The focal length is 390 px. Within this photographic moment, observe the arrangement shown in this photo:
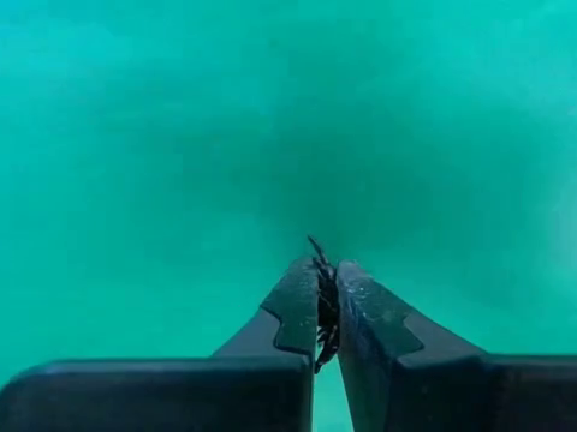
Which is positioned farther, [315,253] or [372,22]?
[315,253]

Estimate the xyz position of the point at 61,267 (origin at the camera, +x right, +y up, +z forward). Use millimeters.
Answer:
(-74, -17, 130)

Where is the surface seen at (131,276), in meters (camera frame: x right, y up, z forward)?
(-0.051, -0.020, 0.127)

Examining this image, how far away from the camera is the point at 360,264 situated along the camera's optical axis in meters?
0.116

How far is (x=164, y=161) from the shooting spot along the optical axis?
111 mm

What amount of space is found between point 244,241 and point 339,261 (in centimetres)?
2.9

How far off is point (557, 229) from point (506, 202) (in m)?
0.017

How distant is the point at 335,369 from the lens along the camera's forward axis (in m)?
0.133

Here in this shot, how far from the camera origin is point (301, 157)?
10.7 centimetres

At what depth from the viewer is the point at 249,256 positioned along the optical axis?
120 millimetres

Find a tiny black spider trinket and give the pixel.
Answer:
[326, 309]

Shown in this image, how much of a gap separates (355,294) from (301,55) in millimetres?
59

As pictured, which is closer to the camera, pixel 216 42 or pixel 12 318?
pixel 216 42

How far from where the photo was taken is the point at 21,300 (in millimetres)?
137

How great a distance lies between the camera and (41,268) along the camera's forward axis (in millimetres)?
131

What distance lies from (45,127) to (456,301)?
13.0 cm

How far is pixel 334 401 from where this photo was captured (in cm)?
13.6
